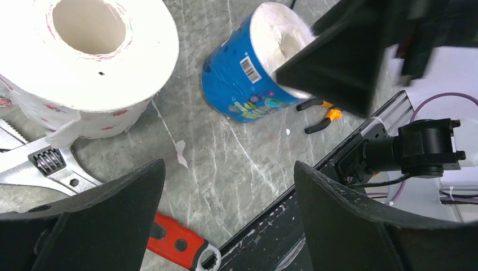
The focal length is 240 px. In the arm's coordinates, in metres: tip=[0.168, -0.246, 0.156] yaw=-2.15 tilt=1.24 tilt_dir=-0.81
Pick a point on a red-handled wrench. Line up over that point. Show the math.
Red-handled wrench: pixel (175, 242)
Spot straight below the gripper: (159, 182)
Gap right in the image ≈ 0.018 m
Gap up in the image ≈ -0.060 m
Image right, in the arm's axes = (cos(yaw), sin(yaw)) = (cos(-2.15), sin(-2.15)) = (-0.547, -0.837)
Image up, in the arm's axes = (-sin(yaw), cos(yaw)) = (0.837, -0.547)
Move = gap right × image right + gap up × image up = 0.018 × (-0.547, -0.837) + (-0.060) × (0.837, -0.547) = (-0.060, 0.018) m
Target = tip + move = (0.168, -0.246) + (-0.060, 0.018) = (0.108, -0.228) m
Length of the move = √((-0.060)² + 0.018²) = 0.063 m
Lined up before the move (within 0.02 m)? 0.063 ≥ 0.02, so no
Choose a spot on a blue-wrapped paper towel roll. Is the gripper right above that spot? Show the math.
Blue-wrapped paper towel roll: pixel (243, 92)
Spot straight below the gripper: (159, 182)
Gap right in the image ≈ 0.060 m
Gap up in the image ≈ 0.094 m
Image right, in the arm's axes = (cos(yaw), sin(yaw)) = (cos(-2.15), sin(-2.15)) = (-0.547, -0.837)
Image up, in the arm's axes = (-sin(yaw), cos(yaw)) = (0.837, -0.547)
Move = gap right × image right + gap up × image up = 0.060 × (-0.547, -0.837) + 0.094 × (0.837, -0.547) = (0.046, -0.102) m
Target = tip + move = (0.168, -0.246) + (0.046, -0.102) = (0.214, -0.348) m
Length of the move = √(0.046² + (-0.102)²) = 0.112 m
Lined up (within 0.02 m)? 0.112 ≥ 0.02, so no
